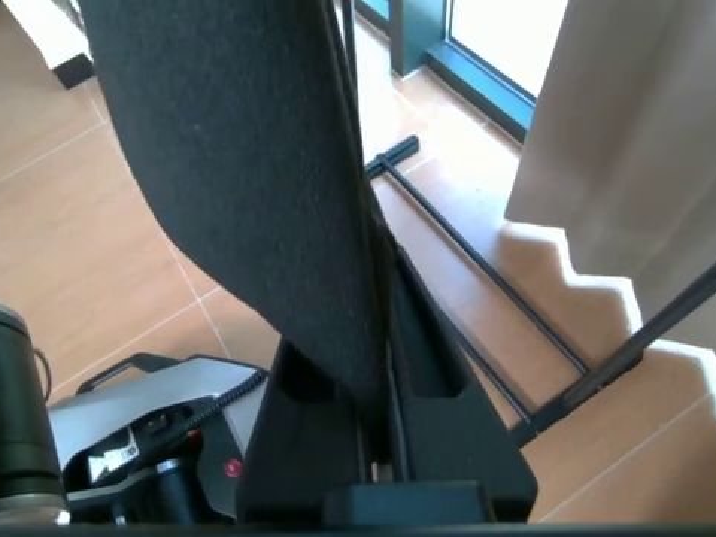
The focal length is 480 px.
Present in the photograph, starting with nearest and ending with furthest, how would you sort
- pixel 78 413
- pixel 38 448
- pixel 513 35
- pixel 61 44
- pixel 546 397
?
pixel 38 448 < pixel 78 413 < pixel 546 397 < pixel 513 35 < pixel 61 44

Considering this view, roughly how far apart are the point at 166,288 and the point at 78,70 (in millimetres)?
975

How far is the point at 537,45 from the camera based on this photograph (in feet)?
4.04

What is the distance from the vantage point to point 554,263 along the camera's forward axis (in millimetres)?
1170

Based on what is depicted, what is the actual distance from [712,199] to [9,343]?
924 mm

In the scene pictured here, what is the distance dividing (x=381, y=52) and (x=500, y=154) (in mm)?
540

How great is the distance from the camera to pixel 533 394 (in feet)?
3.38

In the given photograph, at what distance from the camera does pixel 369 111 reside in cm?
144.8

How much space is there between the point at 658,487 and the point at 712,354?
0.893ft

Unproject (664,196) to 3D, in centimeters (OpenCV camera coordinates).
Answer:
(50.3, -11.9, 83.3)

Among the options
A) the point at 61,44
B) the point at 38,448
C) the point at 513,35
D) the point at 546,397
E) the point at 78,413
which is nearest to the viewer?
the point at 38,448

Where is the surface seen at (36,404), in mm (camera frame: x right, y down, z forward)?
(-244, 104, 343)

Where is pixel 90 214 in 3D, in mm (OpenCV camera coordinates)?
(-785, -160, 1344)

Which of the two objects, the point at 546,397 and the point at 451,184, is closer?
the point at 546,397

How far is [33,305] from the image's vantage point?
3.981ft

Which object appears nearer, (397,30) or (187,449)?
(187,449)

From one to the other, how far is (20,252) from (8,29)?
1.16 meters

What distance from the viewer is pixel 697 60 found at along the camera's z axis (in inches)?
25.15

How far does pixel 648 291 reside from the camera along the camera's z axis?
1.01 m

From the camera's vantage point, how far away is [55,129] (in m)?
1.52

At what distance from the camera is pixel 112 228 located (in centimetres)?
131.5

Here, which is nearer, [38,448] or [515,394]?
[38,448]

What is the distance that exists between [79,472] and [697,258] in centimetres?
113.5
